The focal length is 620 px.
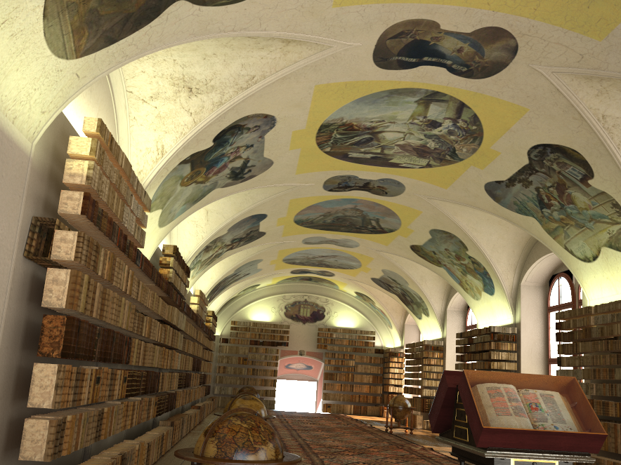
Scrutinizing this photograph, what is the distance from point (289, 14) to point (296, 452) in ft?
34.2

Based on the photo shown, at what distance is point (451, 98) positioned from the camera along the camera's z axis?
1251cm

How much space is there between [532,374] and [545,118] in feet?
23.4

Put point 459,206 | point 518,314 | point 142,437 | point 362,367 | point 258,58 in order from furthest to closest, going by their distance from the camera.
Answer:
point 362,367, point 518,314, point 459,206, point 142,437, point 258,58

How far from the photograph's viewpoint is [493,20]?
9.83 m

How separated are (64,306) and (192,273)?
14235 millimetres

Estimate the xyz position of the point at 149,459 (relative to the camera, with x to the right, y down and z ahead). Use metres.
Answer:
(-2.90, 4.12, 11.26)

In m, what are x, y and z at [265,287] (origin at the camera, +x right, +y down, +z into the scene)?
(-2.65, 3.31, 37.13)

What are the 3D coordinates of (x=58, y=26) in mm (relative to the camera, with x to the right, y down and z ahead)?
(-2566, -2104, 6477)

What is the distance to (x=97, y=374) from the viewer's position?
8713 mm

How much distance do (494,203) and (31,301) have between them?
12.3m

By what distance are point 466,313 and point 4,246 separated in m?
23.7

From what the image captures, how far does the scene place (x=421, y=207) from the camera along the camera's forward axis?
63.5 feet

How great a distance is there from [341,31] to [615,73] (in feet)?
14.9

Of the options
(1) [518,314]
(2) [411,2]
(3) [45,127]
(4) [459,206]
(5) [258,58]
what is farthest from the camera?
(1) [518,314]

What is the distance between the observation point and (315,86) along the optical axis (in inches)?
466

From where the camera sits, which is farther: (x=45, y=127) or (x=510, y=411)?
(x=45, y=127)

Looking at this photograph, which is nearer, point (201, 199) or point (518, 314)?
point (201, 199)

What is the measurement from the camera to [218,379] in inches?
1377

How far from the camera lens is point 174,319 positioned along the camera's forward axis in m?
16.3

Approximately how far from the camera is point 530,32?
391 inches

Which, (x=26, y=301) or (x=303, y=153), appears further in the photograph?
(x=303, y=153)

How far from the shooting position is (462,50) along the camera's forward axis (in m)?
10.8
